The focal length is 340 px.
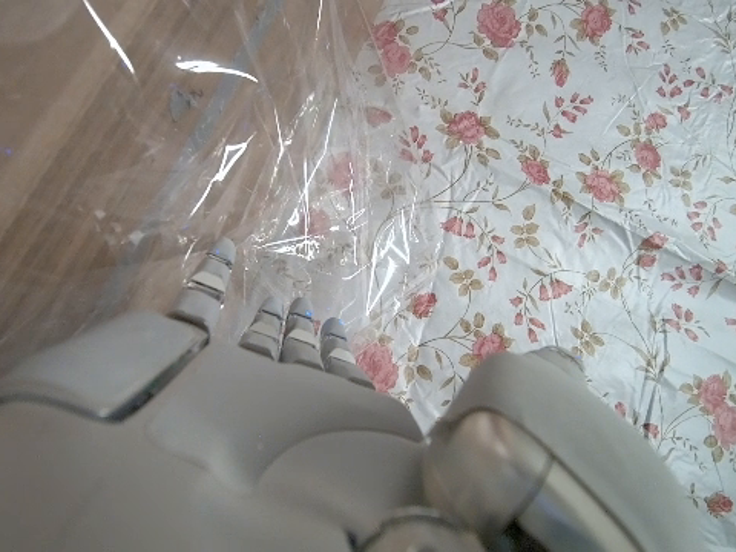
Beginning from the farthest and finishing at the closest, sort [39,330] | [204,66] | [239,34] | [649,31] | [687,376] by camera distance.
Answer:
[649,31], [687,376], [239,34], [204,66], [39,330]

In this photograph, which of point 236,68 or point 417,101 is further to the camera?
point 417,101

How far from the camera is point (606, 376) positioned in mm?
531

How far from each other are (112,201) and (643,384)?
0.681m

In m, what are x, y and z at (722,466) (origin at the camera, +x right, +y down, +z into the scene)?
(0.523, 0.262, 0.540)

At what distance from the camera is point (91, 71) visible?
122 mm

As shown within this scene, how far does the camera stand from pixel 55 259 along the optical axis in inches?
5.28

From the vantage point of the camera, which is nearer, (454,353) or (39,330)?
(39,330)

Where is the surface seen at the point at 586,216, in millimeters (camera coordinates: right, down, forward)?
(348, -86, 581)

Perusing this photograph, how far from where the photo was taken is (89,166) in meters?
0.135

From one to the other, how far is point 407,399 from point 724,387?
1.638 ft

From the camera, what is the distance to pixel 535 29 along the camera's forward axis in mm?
628

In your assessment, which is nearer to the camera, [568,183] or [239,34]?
[239,34]

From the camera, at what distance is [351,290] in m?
0.490

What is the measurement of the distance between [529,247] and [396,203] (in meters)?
0.222

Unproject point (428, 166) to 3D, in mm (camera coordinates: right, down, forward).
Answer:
(92, -156, 543)

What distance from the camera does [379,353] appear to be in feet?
1.582

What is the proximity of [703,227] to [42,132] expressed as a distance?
833 mm

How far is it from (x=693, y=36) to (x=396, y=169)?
0.615 meters

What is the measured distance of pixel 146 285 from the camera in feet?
0.661

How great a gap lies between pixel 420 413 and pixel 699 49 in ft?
2.574

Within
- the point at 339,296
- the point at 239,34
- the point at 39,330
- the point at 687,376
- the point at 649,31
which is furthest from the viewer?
the point at 649,31

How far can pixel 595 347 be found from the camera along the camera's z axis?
0.540 metres
